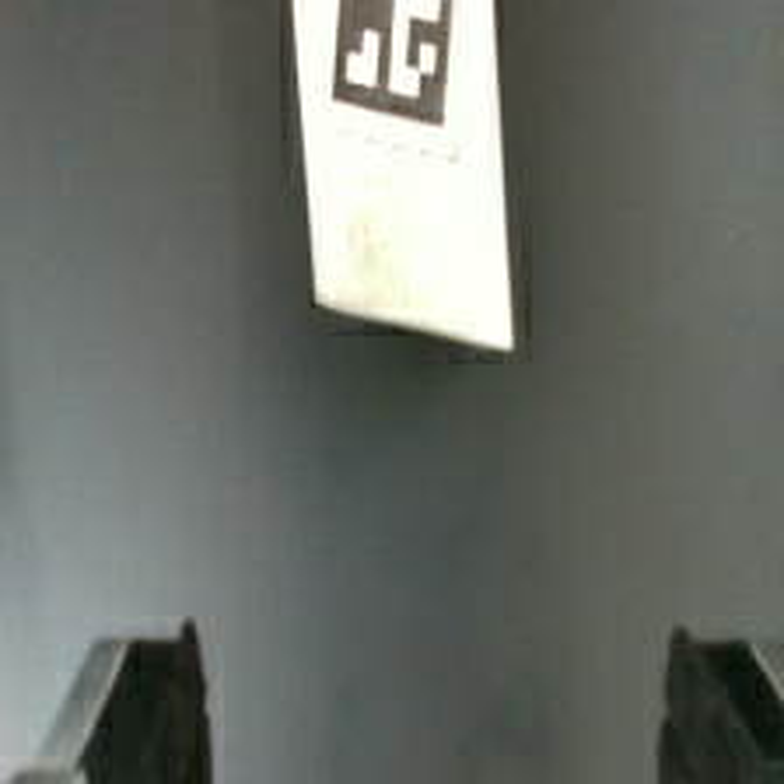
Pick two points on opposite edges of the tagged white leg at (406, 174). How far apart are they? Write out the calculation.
Physical size ≈ 3.3 cm
Edge pixels: (308, 180), (497, 169)
Size in pixels = √((497 - 308)² + (180 - 169)²) = 189 px
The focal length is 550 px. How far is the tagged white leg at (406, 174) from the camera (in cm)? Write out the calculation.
Distance from the camera = focal length · physical size / size in pixels = 550 · 3.3 / 189 = 9.6 cm
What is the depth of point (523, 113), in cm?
13.1
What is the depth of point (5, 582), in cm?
13.5
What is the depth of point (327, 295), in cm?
9.7
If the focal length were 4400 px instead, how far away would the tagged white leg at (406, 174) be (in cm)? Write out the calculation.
Distance from the camera = focal length · physical size / size in pixels = 4400 · 3.3 / 189 = 76.8 cm
